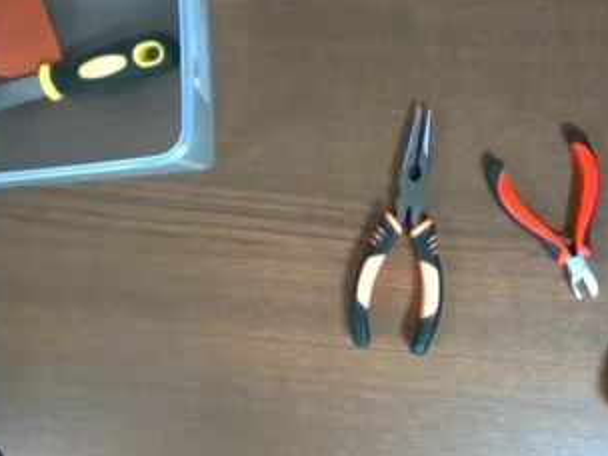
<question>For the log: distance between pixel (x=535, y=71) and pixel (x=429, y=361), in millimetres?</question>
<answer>Best guess: 214 millimetres.</answer>
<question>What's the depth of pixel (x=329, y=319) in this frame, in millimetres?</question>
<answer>I'd estimate 452 millimetres.</answer>
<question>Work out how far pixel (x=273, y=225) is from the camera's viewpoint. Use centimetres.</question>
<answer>Roughly 46.1 centimetres from the viewpoint.</answer>
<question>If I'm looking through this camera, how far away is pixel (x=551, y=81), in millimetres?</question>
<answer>Looks like 447 millimetres.</answer>
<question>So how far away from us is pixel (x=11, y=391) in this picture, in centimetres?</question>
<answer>That's 47.5 centimetres.</answer>
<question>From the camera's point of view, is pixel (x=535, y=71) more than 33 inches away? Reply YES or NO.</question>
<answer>NO</answer>
